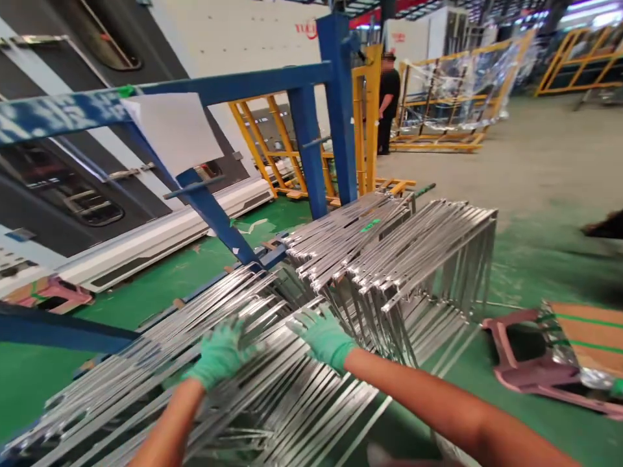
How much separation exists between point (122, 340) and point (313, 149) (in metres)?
0.891

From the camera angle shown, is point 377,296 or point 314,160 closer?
point 377,296

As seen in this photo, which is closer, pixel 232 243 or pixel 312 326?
pixel 312 326

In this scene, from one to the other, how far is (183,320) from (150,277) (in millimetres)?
1981

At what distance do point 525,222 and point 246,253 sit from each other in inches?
105.56

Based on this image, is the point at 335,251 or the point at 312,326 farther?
the point at 335,251

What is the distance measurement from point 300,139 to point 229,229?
423 millimetres

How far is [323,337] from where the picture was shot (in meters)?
0.429

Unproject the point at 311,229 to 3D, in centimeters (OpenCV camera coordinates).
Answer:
(0.0, -2.0, 79.5)

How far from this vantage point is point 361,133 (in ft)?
4.960

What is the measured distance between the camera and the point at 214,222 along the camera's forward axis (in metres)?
0.542

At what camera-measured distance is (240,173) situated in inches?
89.70

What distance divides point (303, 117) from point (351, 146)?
0.701 ft

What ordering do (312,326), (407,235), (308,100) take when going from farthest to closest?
(407,235) > (308,100) > (312,326)

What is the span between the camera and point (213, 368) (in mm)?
334

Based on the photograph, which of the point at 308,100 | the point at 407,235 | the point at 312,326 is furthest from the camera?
the point at 407,235

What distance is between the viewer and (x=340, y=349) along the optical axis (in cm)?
40.8

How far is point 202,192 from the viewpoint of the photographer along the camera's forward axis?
18.51 inches

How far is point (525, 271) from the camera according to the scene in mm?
1618

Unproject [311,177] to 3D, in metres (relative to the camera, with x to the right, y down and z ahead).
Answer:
(0.000, -0.264, 0.737)

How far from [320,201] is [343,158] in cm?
22.1

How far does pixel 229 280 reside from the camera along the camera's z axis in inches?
24.75

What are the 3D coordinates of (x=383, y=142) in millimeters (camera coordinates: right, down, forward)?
(1025, -1721, 2981)
